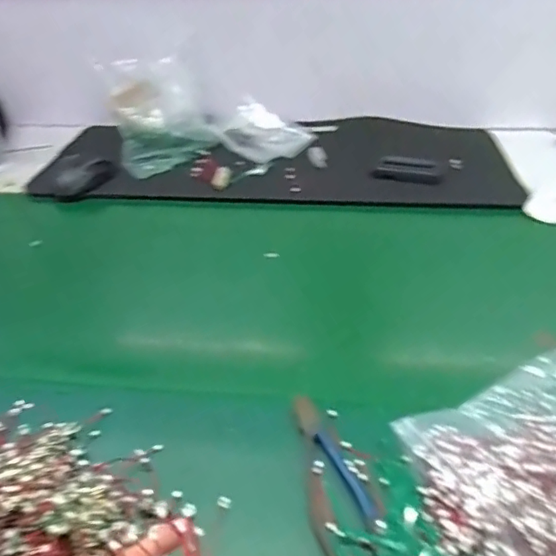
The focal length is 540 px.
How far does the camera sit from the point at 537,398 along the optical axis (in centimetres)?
51.1

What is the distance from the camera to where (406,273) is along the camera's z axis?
2.611 ft

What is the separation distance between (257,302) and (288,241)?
3.83 inches

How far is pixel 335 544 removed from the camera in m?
0.40

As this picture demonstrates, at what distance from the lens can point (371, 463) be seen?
0.46 meters

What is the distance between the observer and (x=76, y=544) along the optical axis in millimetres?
370

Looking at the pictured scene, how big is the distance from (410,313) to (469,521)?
0.42 meters

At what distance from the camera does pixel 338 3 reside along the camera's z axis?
1.07m

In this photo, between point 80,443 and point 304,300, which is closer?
point 80,443

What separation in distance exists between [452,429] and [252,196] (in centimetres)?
49.4

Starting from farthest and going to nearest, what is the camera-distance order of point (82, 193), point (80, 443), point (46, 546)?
1. point (82, 193)
2. point (80, 443)
3. point (46, 546)

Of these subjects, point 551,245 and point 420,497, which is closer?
point 420,497

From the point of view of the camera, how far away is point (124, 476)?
43.9cm

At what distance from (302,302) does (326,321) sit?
0.04 m

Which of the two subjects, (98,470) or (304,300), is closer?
(98,470)

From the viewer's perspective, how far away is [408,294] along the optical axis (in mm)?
799

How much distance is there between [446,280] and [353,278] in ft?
0.47

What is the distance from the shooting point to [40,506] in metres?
0.37

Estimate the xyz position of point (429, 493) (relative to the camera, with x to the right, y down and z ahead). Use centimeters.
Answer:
(11.7, 16.8, 42.2)

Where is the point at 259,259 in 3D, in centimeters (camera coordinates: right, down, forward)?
(-2.6, -2.5, 76.0)

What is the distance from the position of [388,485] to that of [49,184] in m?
0.70

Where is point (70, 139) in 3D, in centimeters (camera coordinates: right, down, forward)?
(-42.3, -28.2, 107.6)

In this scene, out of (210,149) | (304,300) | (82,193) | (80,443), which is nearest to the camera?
(80,443)
